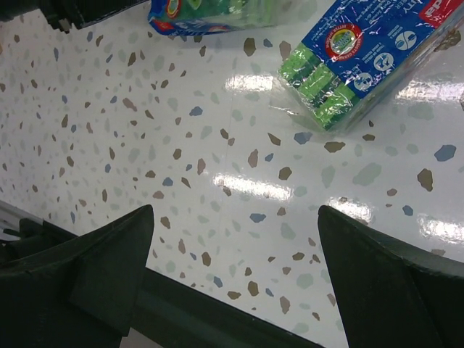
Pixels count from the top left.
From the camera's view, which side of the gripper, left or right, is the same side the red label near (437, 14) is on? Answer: Right.
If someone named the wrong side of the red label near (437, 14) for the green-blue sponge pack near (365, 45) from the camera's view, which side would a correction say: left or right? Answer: Left.
